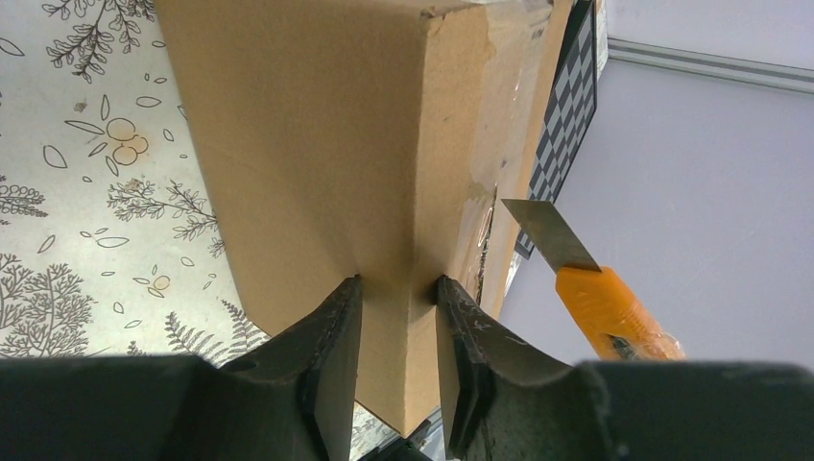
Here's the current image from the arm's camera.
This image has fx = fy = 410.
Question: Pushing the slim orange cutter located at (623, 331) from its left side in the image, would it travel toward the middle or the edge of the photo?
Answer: the edge

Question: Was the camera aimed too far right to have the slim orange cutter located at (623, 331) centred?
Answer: no

